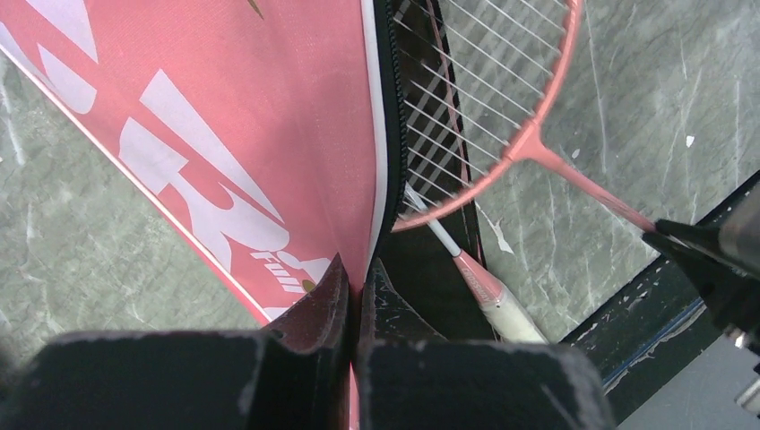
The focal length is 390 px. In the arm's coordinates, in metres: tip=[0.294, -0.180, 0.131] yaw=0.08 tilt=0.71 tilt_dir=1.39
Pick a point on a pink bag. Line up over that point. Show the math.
Pink bag: pixel (222, 96)
Where the gripper would land: (332, 207)
Offset right in the image ≈ -0.061 m
Offset up in the image ≈ 0.067 m
Image right, in the arm's axes = (cos(yaw), sin(yaw)) = (cos(0.08), sin(0.08)) = (0.997, 0.080)
Image up, in the arm's axes = (-sin(yaw), cos(yaw)) = (-0.080, 0.997)
Move = offset right * image right + offset up * image up = -0.061 * (0.997, 0.080) + 0.067 * (-0.080, 0.997) = (-0.066, 0.062) m
Target = tip + move = (0.294, -0.180) + (-0.066, 0.062) = (0.228, -0.118) m
Distance to move = sqrt((-0.066)^2 + 0.062^2) = 0.091 m
Lined up before moving (within 0.02 m)? 0.091 >= 0.02, so no
